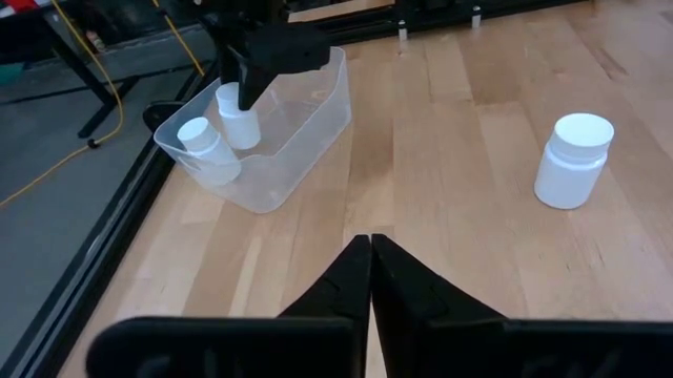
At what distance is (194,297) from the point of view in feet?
1.003

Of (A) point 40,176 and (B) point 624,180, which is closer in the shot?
(B) point 624,180

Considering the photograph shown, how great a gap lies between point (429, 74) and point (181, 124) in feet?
1.012

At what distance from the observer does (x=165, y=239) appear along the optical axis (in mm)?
361

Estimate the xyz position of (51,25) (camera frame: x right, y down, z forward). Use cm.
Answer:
(-181.0, -104.7, 211.5)

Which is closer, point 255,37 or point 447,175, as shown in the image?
point 255,37

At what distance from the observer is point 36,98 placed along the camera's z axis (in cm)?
295.4

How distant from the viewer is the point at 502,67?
1.348 feet

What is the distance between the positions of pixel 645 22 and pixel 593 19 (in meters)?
0.052

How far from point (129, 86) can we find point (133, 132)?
0.749 metres

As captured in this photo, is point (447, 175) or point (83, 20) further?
point (83, 20)

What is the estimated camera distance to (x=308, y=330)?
0.115 feet

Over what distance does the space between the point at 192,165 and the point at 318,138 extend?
134mm

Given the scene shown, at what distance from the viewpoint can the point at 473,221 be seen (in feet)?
0.944

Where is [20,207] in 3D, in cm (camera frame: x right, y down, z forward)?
(-179.7, 8.6, 189.7)

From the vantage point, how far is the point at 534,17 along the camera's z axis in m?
0.466

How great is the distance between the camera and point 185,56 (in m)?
2.645

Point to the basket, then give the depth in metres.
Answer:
(317, 116), 0.352 metres
